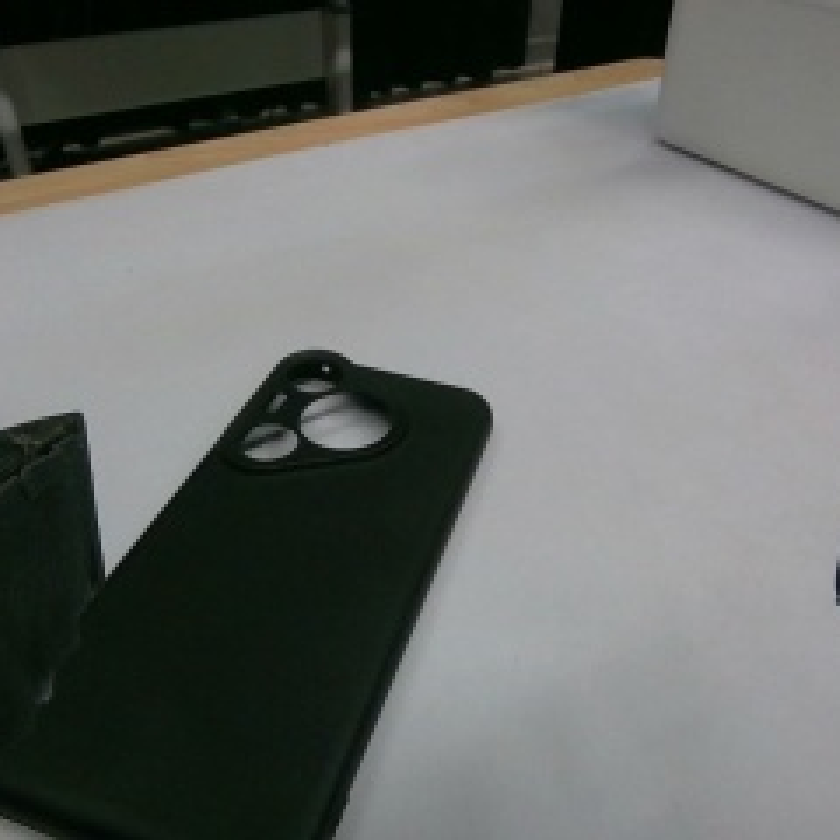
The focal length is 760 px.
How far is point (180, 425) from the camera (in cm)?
25.4
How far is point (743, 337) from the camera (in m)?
0.302
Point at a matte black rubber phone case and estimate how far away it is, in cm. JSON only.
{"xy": [211, 715], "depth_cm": 16.4}
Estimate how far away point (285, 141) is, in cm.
51.3
